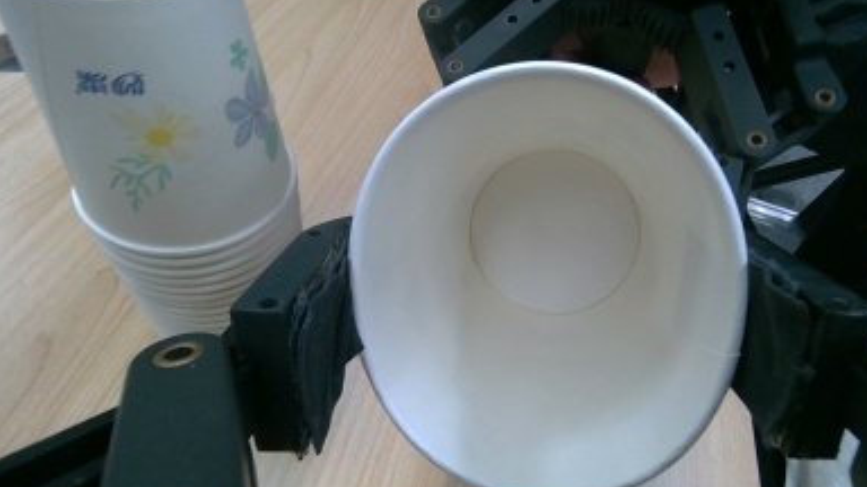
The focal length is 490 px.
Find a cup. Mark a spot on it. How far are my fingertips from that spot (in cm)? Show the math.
Where the fingertips would meet: at (517, 252), depth ~ 11.2 cm
Cup: at (549, 278), depth ~ 14.0 cm
Forward = object depth - fingertip depth = 14.0 - 11.2 = 2.8 cm
Right of the fingertips ~ 1.2 cm
Down from the fingertips ~ 0.8 cm
Distance = sqrt(forward**2 + right**2 + down**2) = sqrt(2.8**2 + 1.2**2 + 0.8**2) = 3.1 cm
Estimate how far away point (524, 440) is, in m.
0.092
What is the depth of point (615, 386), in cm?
9.8
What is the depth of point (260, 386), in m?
0.070
